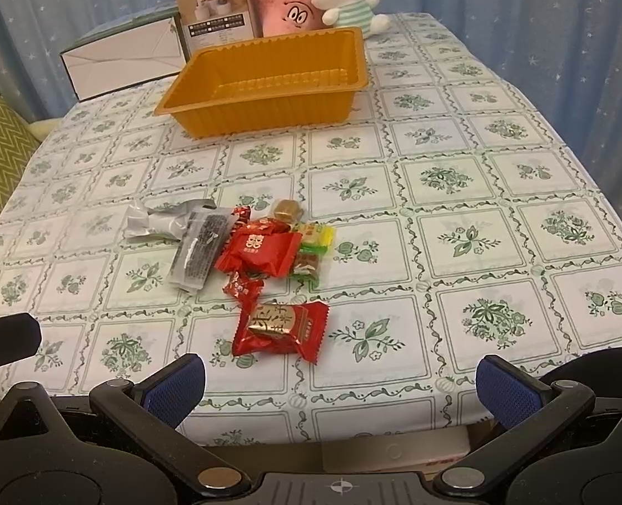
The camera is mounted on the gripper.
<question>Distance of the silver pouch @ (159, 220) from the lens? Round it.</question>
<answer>About 16 inches</answer>
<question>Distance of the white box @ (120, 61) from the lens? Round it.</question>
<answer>About 28 inches</answer>
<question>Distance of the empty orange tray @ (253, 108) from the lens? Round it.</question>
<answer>About 19 inches</answer>
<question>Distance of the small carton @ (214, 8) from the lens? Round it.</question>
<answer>About 26 inches</answer>
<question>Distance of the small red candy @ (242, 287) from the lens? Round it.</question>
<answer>About 13 inches</answer>
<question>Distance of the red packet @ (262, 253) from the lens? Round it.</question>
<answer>About 14 inches</answer>
